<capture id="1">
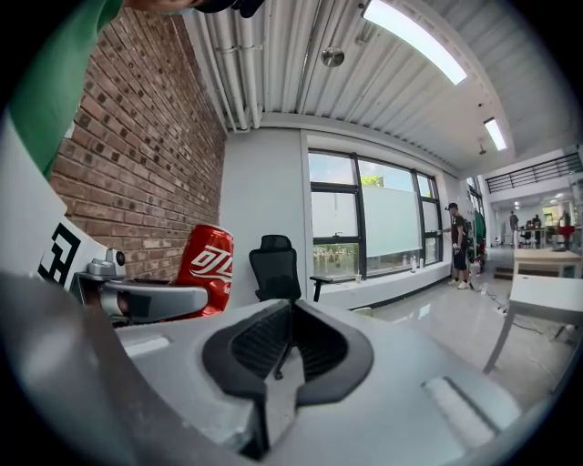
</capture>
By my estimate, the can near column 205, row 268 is 0.13 m from the camera.
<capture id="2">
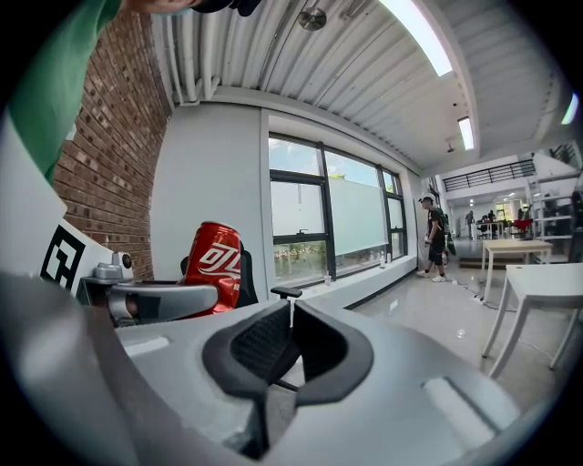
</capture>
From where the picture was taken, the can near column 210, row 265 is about 0.13 m away.
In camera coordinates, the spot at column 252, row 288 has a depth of 1.00 m.
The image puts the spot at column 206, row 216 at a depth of 1.09 m.
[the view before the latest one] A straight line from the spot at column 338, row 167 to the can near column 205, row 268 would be 2.45 m long.
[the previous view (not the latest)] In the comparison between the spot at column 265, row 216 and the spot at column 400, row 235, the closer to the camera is the spot at column 265, row 216.
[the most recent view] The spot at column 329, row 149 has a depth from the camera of 2.06 m.
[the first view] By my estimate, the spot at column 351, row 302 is 1.69 m from the camera.
